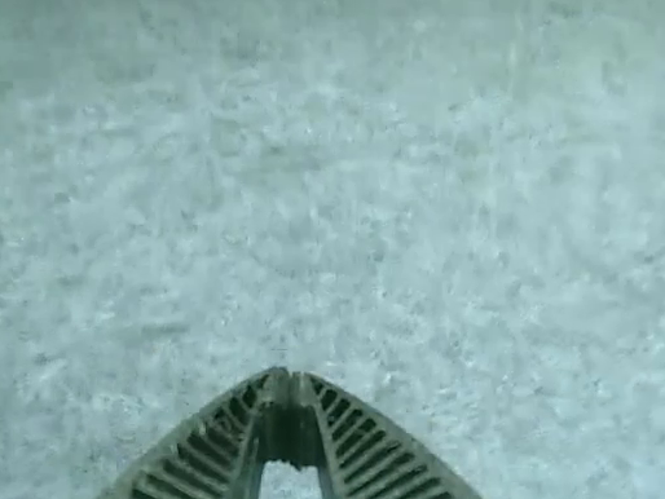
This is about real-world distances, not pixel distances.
1. Tell me how far it is between the point at (162, 47) and the point at (252, 343).
~13.5 cm
2. how far between the point at (454, 300) and the point at (197, 119)
~12.1 cm
3. How much distance separates the camera from the point at (162, 47)?
~24.7 cm
4. How far from the camera would you say the point at (252, 343) is?
~19.1 cm
5. What is the distance between the point at (254, 458) and the point at (534, 252), measured point to point?
~14.8 cm
6. Which sits closer to the camera, the point at (254, 458) or the point at (454, 300), in this frame?
the point at (254, 458)
